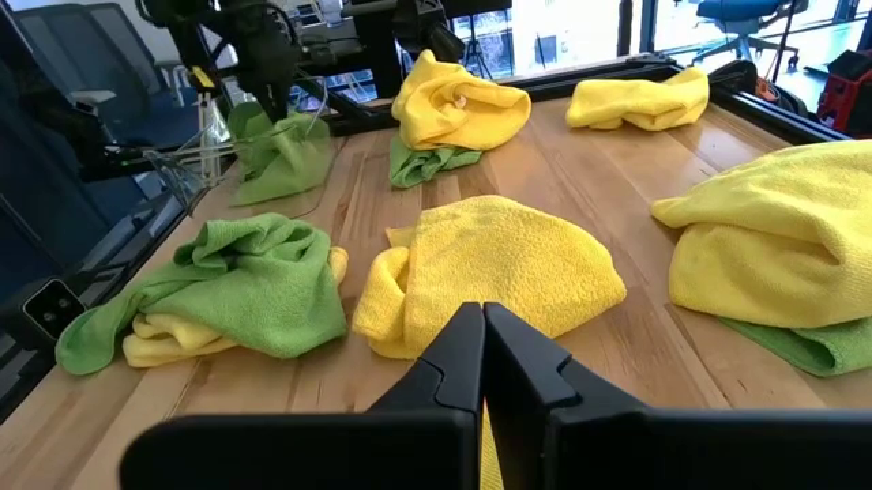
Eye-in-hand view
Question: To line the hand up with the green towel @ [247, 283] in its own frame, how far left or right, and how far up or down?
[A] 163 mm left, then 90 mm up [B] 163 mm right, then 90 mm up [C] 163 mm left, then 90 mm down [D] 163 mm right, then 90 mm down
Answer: [C]

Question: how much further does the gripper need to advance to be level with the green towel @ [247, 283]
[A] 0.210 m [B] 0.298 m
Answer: [A]

